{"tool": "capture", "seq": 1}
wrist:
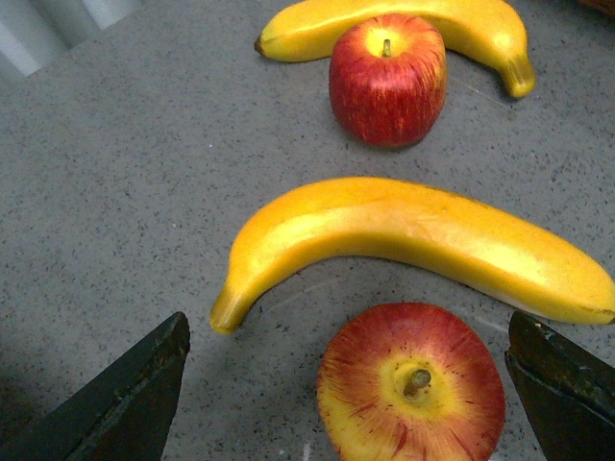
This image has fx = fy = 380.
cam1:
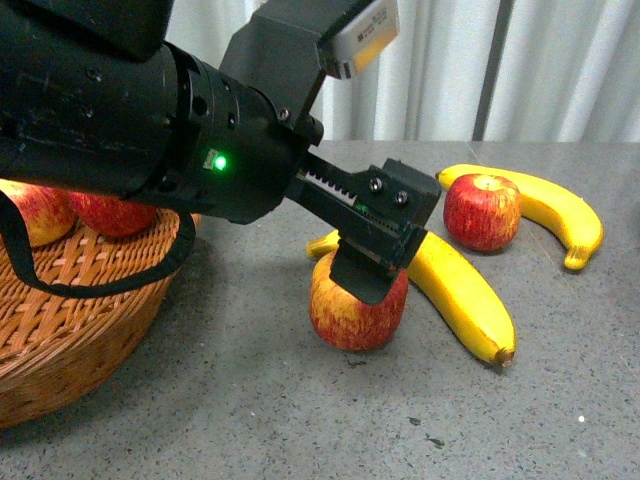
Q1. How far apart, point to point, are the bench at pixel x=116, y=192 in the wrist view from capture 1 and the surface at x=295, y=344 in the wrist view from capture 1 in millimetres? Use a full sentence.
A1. The 3D distance between the bench at pixel x=116, y=192 in the wrist view from capture 1 and the surface at x=295, y=344 in the wrist view from capture 1 comes to 164 mm.

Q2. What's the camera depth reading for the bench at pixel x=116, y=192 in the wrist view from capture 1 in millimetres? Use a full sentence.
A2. The bench at pixel x=116, y=192 in the wrist view from capture 1 has a depth from the camera of 262 mm.

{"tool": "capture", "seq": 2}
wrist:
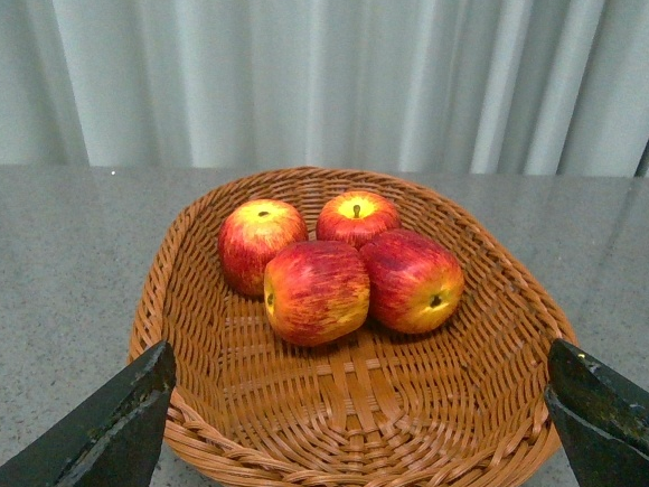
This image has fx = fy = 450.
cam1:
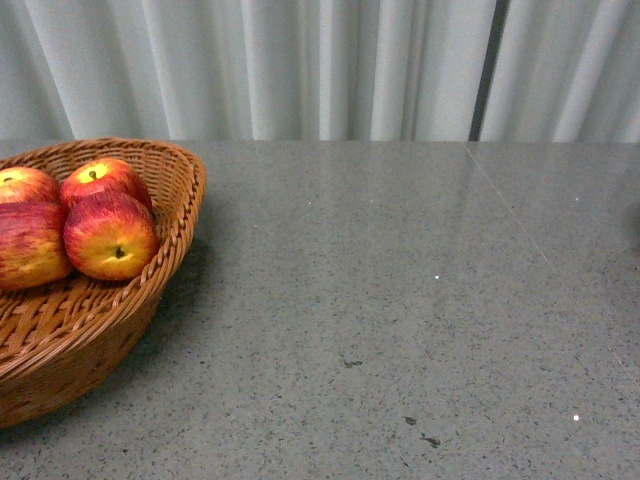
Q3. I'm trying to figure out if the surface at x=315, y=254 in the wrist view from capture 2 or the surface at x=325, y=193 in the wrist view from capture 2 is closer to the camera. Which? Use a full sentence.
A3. Between the surface at x=315, y=254 in the wrist view from capture 2 and the surface at x=325, y=193 in the wrist view from capture 2, the lens is nearest to the surface at x=315, y=254 in the wrist view from capture 2.

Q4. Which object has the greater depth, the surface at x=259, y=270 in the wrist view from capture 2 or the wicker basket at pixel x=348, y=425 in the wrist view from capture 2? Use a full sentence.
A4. Comparing the surface at x=259, y=270 in the wrist view from capture 2 with the wicker basket at pixel x=348, y=425 in the wrist view from capture 2, the object at greater depth is the surface at x=259, y=270 in the wrist view from capture 2.

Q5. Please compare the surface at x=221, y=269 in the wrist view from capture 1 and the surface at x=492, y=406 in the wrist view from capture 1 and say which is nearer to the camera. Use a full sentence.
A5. Of the surface at x=221, y=269 in the wrist view from capture 1 and the surface at x=492, y=406 in the wrist view from capture 1, the lower depth value goes to the surface at x=492, y=406 in the wrist view from capture 1.

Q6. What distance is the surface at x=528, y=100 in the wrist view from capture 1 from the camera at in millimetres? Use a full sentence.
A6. The estimated depth of the surface at x=528, y=100 in the wrist view from capture 1 from the camera is 251 mm.

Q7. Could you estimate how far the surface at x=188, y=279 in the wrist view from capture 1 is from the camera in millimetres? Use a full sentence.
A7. The depth of the surface at x=188, y=279 in the wrist view from capture 1 is 223 mm.

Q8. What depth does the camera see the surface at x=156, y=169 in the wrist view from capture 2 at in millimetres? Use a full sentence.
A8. The surface at x=156, y=169 in the wrist view from capture 2 lies at roughly 634 mm from the camera.

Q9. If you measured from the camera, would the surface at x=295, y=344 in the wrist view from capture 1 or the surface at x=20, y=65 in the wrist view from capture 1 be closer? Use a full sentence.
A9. Depth-wise, of the surface at x=295, y=344 in the wrist view from capture 1 and the surface at x=20, y=65 in the wrist view from capture 1, the nearer is the surface at x=295, y=344 in the wrist view from capture 1.

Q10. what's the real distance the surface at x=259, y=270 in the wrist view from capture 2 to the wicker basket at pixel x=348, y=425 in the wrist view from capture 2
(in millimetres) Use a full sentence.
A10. The real-world distance between the surface at x=259, y=270 in the wrist view from capture 2 and the wicker basket at pixel x=348, y=425 in the wrist view from capture 2 is approximately 123 mm.

